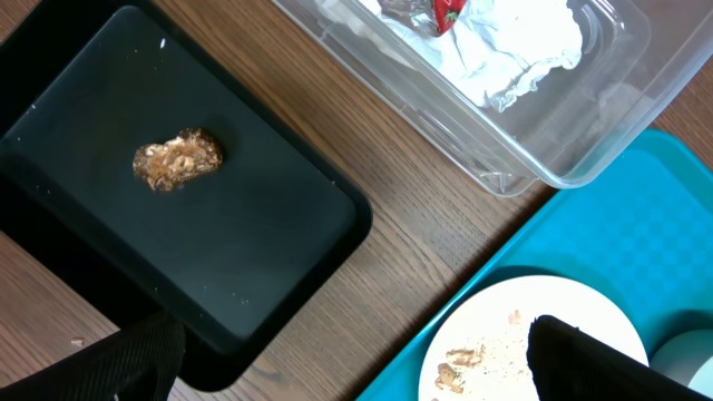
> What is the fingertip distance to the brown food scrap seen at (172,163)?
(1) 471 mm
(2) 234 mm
2
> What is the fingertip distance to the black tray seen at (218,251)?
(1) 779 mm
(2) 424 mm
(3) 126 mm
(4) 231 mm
4
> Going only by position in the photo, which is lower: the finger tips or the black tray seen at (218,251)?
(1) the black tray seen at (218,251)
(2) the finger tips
2
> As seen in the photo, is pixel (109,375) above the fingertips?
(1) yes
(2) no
2
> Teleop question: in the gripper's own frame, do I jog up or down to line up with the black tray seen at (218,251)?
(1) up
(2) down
2
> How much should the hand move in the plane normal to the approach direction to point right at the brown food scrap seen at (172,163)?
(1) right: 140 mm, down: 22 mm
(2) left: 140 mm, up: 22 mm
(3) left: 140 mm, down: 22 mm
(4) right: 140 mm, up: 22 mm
3
